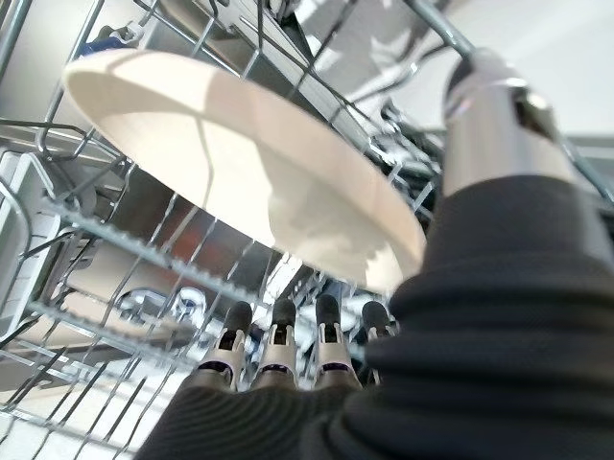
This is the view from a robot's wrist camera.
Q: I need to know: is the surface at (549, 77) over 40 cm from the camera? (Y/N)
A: N
